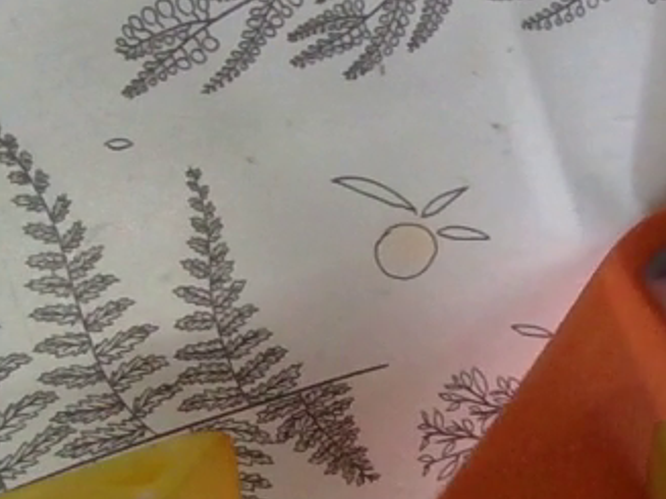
Let me know the depth of the point at 223,284. Answer in millimetres. Format: JSON
=> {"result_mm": 111}
how far away is the point at 304,196 from the camera in this shot
Answer in millimetres. Format: JSON
=> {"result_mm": 109}
From where this photo was taken, how far away is the point at 53,387? Answer in millimetres. Format: JSON
=> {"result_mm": 113}
How far does the camera sit from the point at 593,229? Answer in millimetres. Format: JSON
=> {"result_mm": 110}
How far off is the point at 432,41 from whoever took this picture? Answer in millimetres. Format: JSON
=> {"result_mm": 107}
Give the depth of the point at 1,457 relative to the camera. Answer in millimetres. Format: JSON
=> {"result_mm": 114}
How far is the point at 223,284 to the point at 53,387? Answer in millimetres. Format: JSON
=> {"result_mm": 26}
